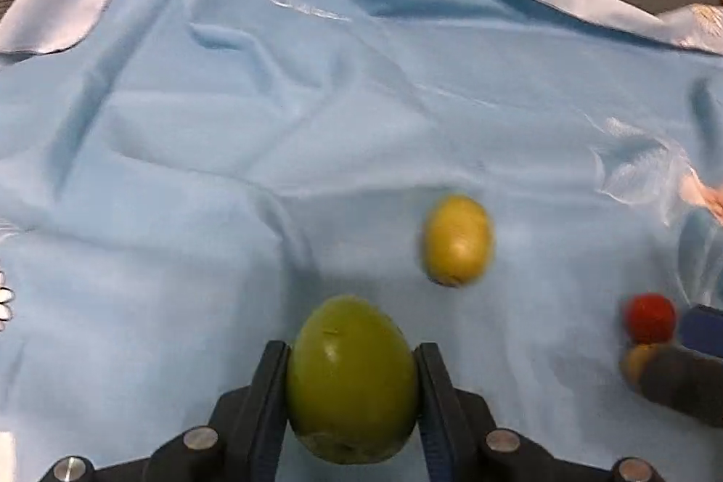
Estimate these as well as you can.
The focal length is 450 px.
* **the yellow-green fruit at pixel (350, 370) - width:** 3 centimetres.
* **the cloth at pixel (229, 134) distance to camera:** 25 centimetres.
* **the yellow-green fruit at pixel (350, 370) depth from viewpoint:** 10 centimetres.
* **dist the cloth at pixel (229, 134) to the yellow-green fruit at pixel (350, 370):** 20 centimetres.
